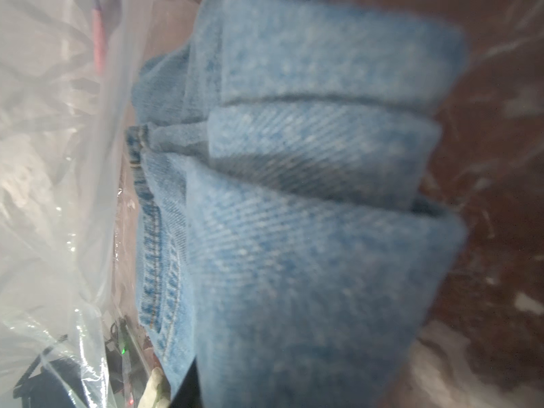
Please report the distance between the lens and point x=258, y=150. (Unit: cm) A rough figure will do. It's roughly 6cm from the lens.
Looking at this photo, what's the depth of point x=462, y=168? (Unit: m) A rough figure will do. 0.09m from the camera.
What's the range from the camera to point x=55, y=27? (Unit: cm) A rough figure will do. Estimated at 45cm.
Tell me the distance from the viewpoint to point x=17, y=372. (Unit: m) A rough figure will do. Around 0.47m.
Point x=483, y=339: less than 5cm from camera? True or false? False
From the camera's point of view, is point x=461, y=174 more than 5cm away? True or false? True
